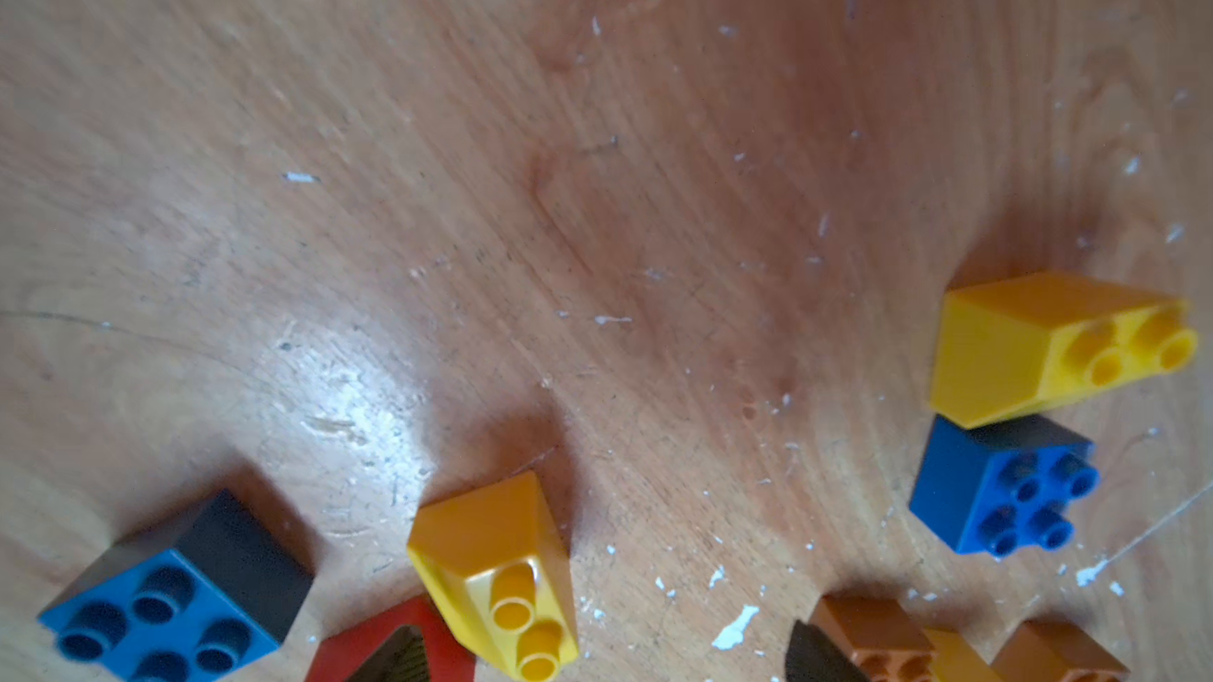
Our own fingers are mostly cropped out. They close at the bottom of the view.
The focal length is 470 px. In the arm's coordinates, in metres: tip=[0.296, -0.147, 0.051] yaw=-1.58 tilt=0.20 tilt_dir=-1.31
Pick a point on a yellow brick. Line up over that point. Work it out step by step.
Yellow brick: pixel (1044, 337)
Going straight down, the gripper lands at: (576, 521)
Offset right in the picture ~ 0.096 m
Offset up in the picture ~ 0.052 m
Picture right, in the arm's axes = (cos(yaw), sin(yaw)) = (cos(-1.58), sin(-1.58)) = (-0.009, -1.000)
Picture up, in the arm's axes = (-sin(yaw), cos(yaw)) = (1.000, -0.009)
Move = offset right * picture right + offset up * picture up = 0.096 * (-0.009, -1.000) + 0.052 * (1.000, -0.009) = (0.051, -0.096) m
Goal = tip + move = (0.296, -0.147) + (0.051, -0.096) = (0.347, -0.243) m
Length of the move = sqrt(0.051**2 + (-0.096)**2) = 0.109 m
Already lined up (within 0.02 m)? 0.109 >= 0.02, so no
